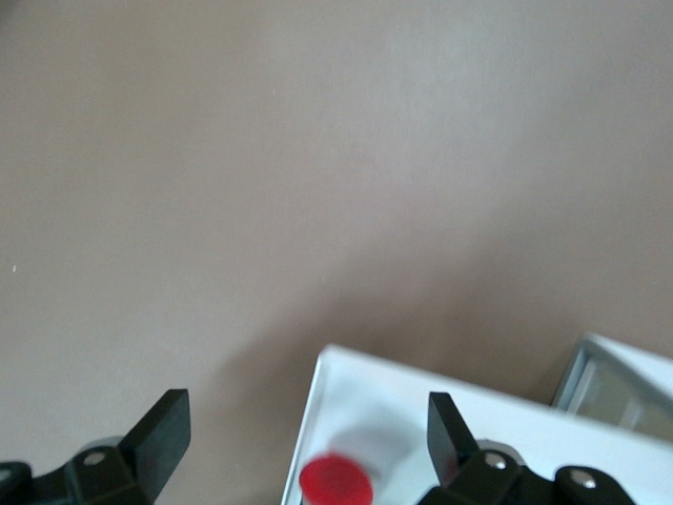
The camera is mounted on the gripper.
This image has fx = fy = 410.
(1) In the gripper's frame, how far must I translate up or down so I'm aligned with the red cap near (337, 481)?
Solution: 2.3in down.
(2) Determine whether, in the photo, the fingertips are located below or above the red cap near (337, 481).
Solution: Above.
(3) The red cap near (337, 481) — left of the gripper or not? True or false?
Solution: False.
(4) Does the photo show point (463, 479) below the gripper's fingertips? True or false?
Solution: True.
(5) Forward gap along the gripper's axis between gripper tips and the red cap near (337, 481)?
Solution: 1.2in.
